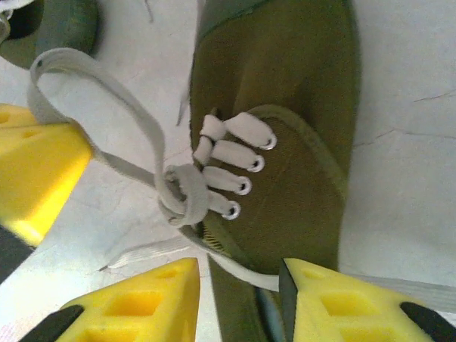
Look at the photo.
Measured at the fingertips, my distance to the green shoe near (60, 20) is 26.7 cm.
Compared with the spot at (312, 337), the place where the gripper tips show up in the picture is higher.
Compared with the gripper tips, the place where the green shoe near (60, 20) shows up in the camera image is higher.
